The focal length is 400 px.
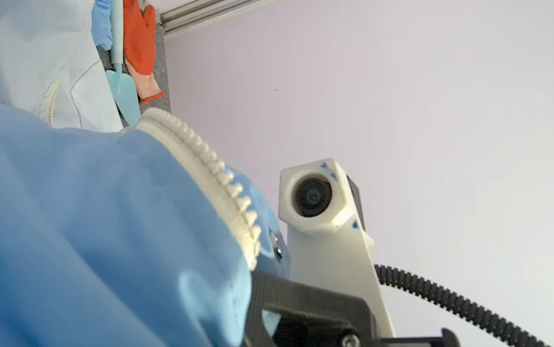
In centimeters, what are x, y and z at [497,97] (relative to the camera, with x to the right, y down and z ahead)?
(31.7, -10.7, 64.6)

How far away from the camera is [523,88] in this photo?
0.637m

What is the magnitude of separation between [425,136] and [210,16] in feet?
1.447

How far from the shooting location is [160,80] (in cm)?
70.7

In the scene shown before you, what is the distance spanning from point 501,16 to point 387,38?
15.7 centimetres

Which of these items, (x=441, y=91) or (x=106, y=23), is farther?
(x=441, y=91)

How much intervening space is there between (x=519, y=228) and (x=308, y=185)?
1.860 feet

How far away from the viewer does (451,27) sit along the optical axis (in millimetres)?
662

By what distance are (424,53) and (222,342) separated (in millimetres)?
669

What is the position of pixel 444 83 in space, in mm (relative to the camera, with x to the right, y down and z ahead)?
(253, -133, 664)

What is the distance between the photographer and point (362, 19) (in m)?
0.698

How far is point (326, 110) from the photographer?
0.713 meters

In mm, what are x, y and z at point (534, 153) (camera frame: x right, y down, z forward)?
(357, -29, 634)

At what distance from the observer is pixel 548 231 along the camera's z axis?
0.628m

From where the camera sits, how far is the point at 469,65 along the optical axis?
65.6cm

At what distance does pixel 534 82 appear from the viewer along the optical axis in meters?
0.634

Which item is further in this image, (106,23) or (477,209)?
(477,209)

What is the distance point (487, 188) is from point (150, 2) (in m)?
0.646

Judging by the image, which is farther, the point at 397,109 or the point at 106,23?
the point at 397,109

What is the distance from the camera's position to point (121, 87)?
56.8cm

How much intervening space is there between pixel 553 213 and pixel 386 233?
0.217 m
